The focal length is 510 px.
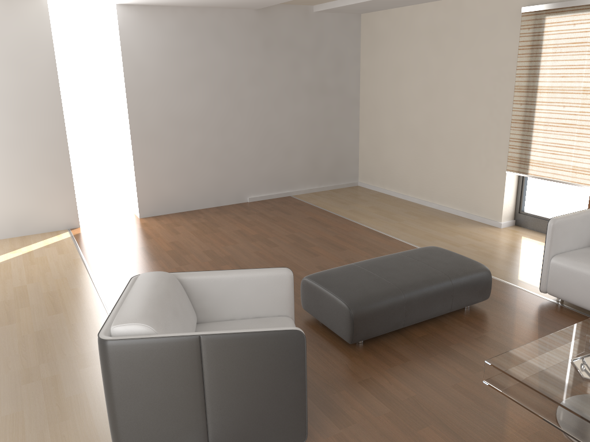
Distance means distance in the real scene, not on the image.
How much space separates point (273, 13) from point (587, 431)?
596 cm

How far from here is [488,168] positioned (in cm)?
580

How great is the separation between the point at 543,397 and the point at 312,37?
19.1 ft

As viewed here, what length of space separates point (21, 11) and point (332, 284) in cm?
445

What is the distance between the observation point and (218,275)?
2893 mm

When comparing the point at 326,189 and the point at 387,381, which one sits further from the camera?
the point at 326,189

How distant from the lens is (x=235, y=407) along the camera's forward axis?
7.60 ft

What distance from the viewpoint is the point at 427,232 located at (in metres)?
5.65

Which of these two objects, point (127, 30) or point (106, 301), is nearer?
point (106, 301)

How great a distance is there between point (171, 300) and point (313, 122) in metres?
5.19

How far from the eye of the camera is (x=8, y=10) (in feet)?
17.2

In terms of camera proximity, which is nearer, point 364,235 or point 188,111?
point 364,235

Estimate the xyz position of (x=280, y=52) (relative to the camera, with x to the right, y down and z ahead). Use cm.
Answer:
(-20, -227, 685)

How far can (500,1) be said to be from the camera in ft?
17.5

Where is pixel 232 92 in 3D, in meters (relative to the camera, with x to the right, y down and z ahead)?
(-0.81, -1.67, 6.66)

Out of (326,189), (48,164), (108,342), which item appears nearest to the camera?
(108,342)

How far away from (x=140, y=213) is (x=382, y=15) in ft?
13.7

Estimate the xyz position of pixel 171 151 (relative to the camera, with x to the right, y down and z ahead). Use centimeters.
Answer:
(-156, -88, 644)

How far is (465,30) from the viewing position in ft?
18.9

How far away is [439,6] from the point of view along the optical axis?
6048 millimetres

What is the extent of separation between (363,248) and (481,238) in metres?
1.31

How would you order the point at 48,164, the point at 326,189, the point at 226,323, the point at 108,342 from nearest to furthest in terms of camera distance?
the point at 108,342 < the point at 226,323 < the point at 48,164 < the point at 326,189

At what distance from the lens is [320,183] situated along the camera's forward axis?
25.1 ft
